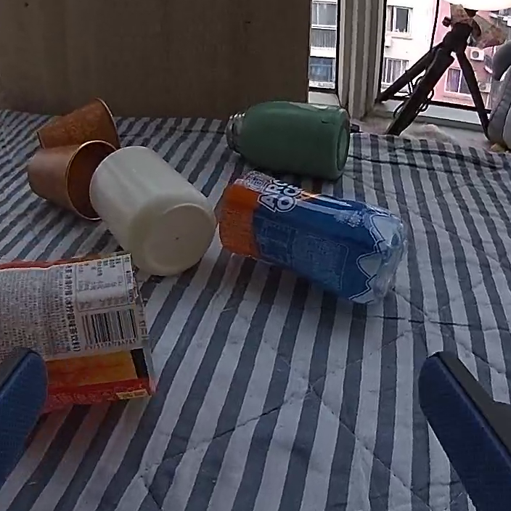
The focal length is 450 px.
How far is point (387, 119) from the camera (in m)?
0.649
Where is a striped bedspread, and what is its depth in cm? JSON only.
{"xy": [279, 507], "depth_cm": 18.1}
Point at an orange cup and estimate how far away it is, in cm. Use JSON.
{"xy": [93, 123], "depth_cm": 48.9}
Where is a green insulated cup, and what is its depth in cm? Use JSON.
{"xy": [274, 136], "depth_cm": 45.3}
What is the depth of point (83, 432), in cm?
21.8
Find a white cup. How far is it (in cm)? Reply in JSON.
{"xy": [149, 208], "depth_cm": 30.4}
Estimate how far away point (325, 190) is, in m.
0.446
